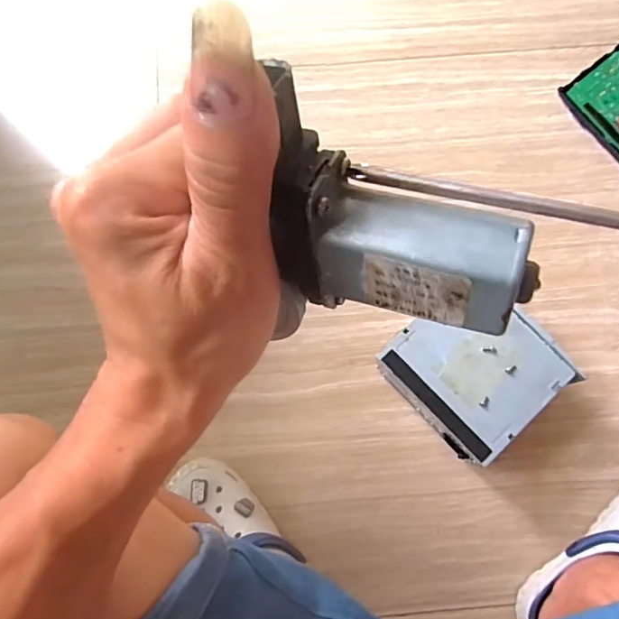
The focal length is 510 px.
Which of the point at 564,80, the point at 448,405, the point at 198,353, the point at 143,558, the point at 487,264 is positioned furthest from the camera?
the point at 564,80

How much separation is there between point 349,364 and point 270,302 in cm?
50.9

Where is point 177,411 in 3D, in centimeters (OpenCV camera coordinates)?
(-4.7, 3.8, 18.8)

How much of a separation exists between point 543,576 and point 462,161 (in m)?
0.555

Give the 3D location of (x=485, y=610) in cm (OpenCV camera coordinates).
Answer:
(21.8, 37.4, 58.4)

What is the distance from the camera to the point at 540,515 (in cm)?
62.7

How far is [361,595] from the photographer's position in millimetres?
614

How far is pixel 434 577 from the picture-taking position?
60.6 centimetres

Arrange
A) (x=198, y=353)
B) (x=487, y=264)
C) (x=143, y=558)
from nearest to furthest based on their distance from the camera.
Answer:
(x=487, y=264) → (x=198, y=353) → (x=143, y=558)

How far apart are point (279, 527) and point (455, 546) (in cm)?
22.7

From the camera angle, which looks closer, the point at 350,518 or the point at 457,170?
the point at 350,518

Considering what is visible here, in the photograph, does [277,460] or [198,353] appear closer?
[198,353]

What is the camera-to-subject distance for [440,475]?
0.629 metres

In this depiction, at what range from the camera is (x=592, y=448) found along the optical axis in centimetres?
62.5

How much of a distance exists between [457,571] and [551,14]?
795mm

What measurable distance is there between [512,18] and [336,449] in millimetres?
682

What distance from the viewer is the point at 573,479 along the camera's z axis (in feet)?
2.051

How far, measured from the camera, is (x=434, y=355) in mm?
557

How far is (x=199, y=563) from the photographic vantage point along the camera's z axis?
320 mm

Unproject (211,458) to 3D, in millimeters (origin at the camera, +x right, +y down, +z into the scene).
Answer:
(-122, 191, 644)

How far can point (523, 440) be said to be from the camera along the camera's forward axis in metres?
0.639

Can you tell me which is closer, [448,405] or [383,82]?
[448,405]
